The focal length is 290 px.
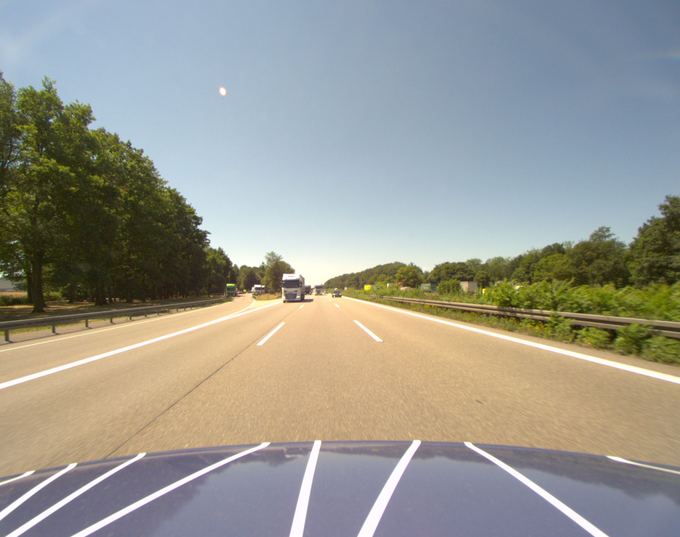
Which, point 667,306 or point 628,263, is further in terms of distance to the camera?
point 628,263

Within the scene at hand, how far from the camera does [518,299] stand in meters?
10.8

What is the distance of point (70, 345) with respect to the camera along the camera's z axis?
31.1 ft

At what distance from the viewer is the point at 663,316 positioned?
22.9 feet

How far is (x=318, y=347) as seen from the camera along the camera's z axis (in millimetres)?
8293

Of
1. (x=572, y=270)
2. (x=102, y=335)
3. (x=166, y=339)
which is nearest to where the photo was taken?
(x=166, y=339)

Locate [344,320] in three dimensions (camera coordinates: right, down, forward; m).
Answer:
(0.19, 2.75, 15.07)

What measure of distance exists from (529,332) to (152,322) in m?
19.2

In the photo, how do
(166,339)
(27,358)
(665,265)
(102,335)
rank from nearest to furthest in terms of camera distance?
1. (27,358)
2. (166,339)
3. (102,335)
4. (665,265)

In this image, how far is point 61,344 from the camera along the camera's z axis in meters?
9.59

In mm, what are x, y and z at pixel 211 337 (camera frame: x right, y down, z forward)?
(-4886, 2614, 10518)

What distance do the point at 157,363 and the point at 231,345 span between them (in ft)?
8.00

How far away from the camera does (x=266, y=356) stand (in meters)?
7.19

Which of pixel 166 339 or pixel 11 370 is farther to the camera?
pixel 166 339

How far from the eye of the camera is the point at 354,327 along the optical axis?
1204 centimetres

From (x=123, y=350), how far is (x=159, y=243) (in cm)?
3402

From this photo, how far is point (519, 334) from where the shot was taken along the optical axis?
981 centimetres

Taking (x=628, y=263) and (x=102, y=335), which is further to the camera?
(x=628, y=263)

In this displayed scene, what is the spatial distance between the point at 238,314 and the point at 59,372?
48.0 ft

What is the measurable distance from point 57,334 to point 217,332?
8065mm

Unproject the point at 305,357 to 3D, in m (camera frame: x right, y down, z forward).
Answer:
(-0.88, 2.22, 7.08)

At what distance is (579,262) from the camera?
7397 cm

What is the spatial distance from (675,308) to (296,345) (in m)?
8.70
